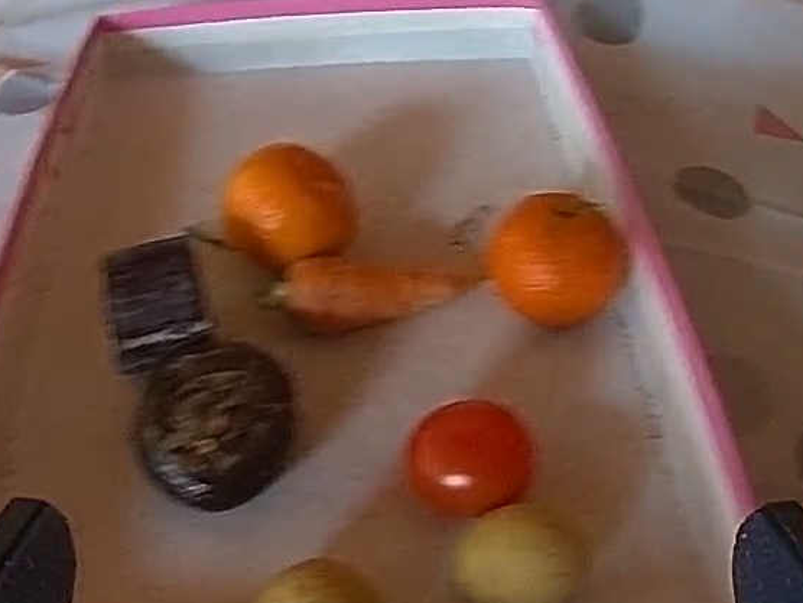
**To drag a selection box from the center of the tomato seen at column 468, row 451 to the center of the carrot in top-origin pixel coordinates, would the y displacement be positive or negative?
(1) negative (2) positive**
1

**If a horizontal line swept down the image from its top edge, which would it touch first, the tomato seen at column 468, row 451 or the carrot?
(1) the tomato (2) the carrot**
2

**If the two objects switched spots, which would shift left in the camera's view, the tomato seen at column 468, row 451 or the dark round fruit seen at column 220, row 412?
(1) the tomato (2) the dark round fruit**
1

